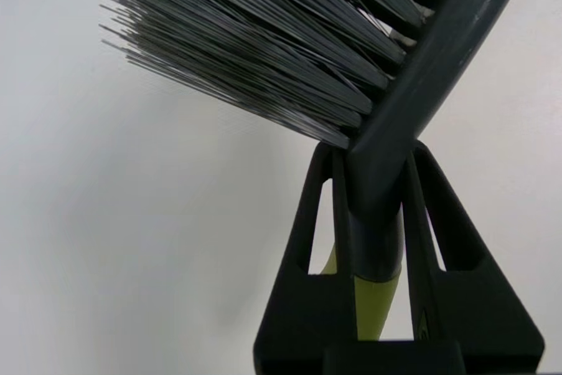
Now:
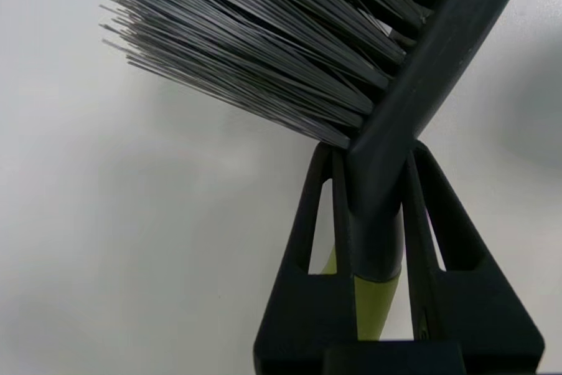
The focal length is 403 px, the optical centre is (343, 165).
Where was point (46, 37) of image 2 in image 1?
out of view
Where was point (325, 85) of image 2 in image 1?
moved
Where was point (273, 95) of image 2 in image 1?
on the gripper
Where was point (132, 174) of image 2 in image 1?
out of view
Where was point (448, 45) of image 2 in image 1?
on the gripper
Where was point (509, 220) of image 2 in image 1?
out of view
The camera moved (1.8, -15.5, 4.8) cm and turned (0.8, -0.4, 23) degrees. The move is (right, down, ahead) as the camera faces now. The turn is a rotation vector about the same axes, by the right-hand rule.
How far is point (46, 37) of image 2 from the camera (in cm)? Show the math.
In image 1: out of view, so can't triangulate
Depth ≈ 17.8 cm
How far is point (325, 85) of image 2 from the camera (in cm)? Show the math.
In image 1: it moved, so can't triangulate
Depth ≈ 11.0 cm
